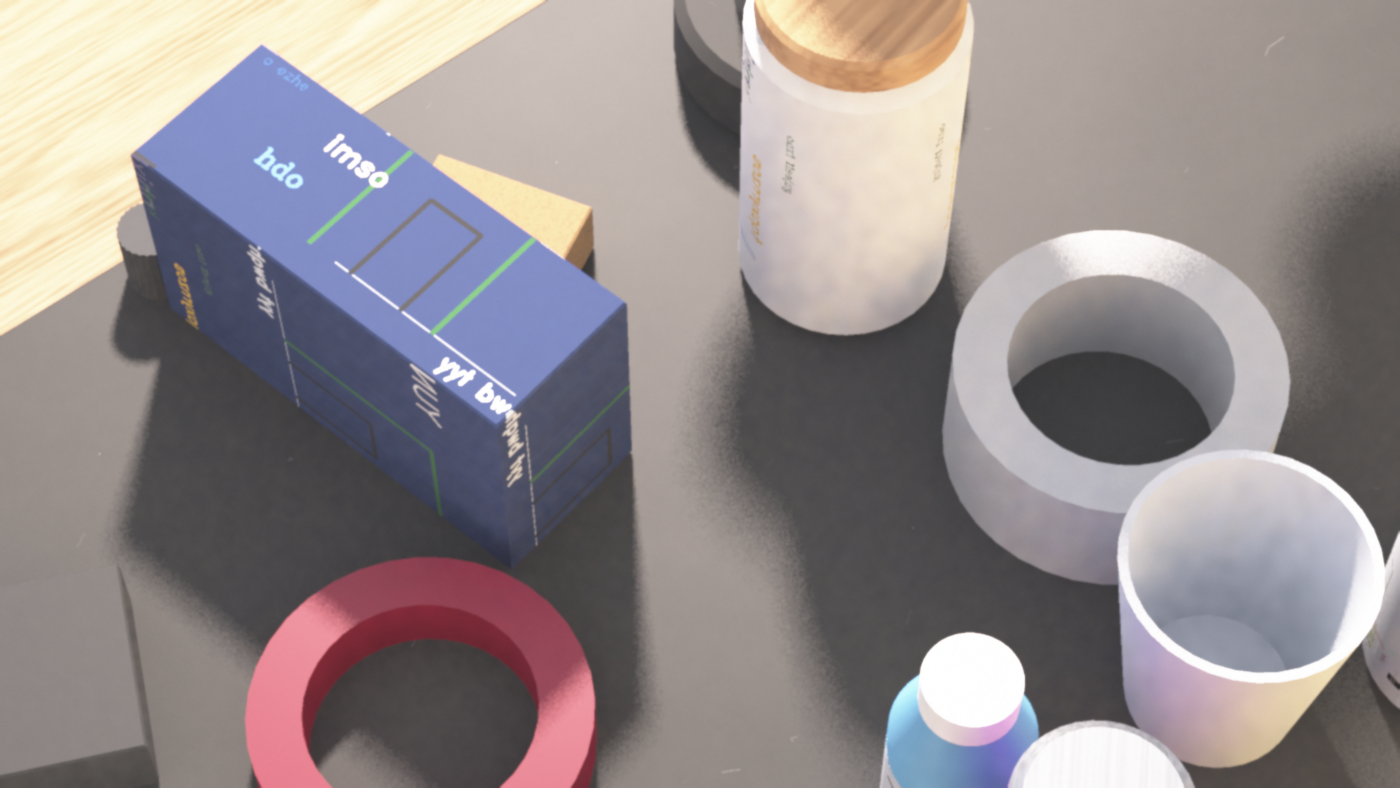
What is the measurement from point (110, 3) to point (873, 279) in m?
1.02

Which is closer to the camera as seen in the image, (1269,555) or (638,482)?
(1269,555)

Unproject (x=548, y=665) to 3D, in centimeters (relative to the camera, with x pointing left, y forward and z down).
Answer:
(4.9, 96.5, 8.8)

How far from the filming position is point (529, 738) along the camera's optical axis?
97.8cm

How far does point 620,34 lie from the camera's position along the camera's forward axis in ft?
3.72

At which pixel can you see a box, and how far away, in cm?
(389, 303), 95.8 cm

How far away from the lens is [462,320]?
954mm

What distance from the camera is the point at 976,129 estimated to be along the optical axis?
111.1cm

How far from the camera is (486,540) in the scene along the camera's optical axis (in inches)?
39.68

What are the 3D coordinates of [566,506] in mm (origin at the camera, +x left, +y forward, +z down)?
(45, 1017, 38)

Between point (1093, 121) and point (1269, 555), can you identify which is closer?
point (1269, 555)

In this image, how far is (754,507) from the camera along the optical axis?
1025mm

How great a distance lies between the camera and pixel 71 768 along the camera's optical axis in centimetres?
94.6

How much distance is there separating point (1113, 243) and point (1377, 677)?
0.562 ft

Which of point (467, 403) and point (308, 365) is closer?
point (467, 403)

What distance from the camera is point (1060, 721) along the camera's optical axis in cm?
98.2

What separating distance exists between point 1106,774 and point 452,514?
279 millimetres

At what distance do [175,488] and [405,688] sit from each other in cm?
11.3

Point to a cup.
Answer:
[1239,600]
